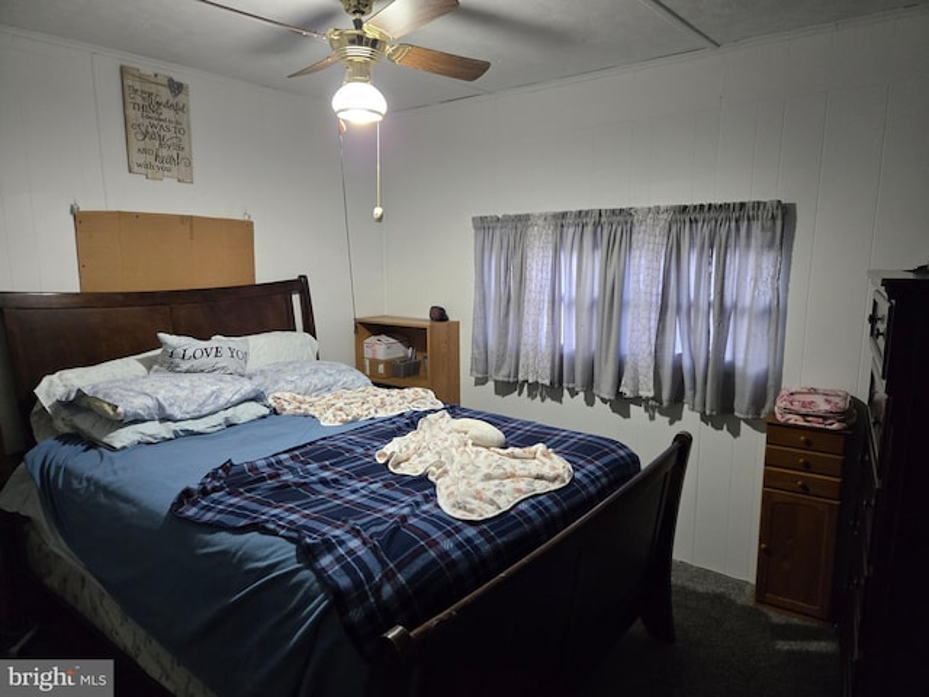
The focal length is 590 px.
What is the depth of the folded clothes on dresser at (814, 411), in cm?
254.5
